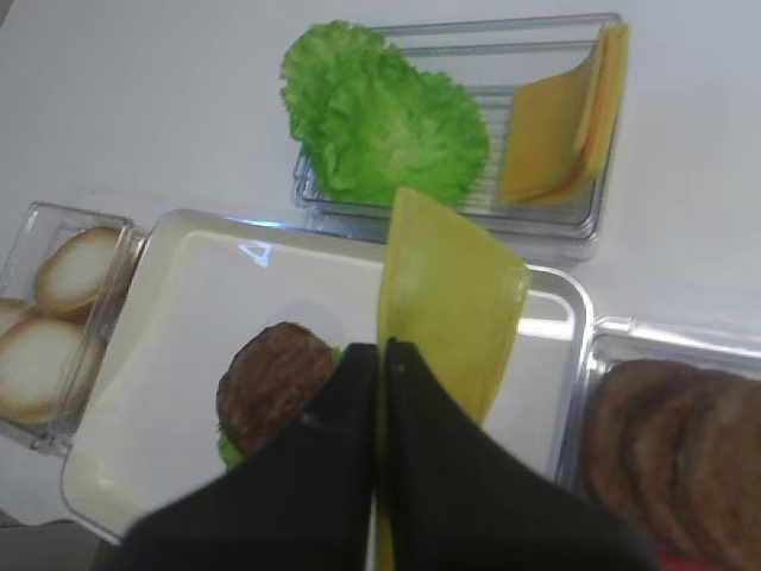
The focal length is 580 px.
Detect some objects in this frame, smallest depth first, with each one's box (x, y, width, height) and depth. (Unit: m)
brown burger patty: [677, 377, 84, 194], 0.259 m
brown burger patty: [623, 371, 106, 186], 0.273 m
brown burger patty: [580, 360, 116, 169], 0.288 m
clear plastic container: [555, 318, 206, 177], 0.326 m
brown burger patty: [216, 322, 117, 134], 0.392 m
green lettuce: [216, 347, 126, 124], 0.396 m
green lettuce: [282, 20, 207, 185], 0.406 m
clear plastic container: [294, 13, 327, 250], 0.425 m
white tray: [62, 211, 529, 328], 0.492 m
clear plastic container: [0, 202, 143, 252], 0.577 m

